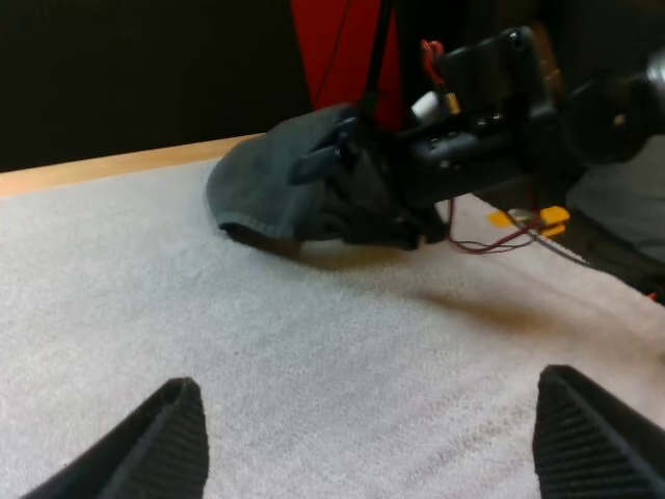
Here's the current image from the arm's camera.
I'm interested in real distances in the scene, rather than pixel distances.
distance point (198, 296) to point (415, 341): 0.199 m.
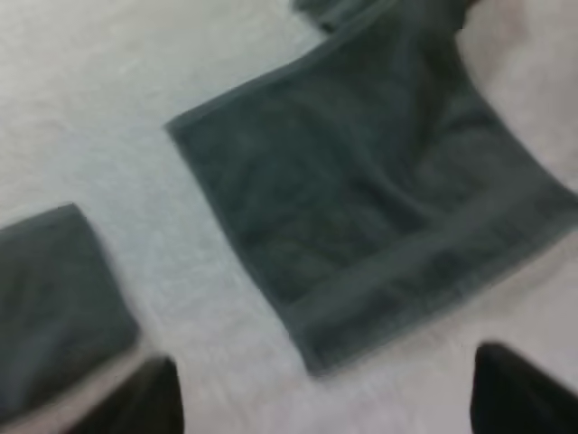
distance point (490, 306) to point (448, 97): 0.199 m.
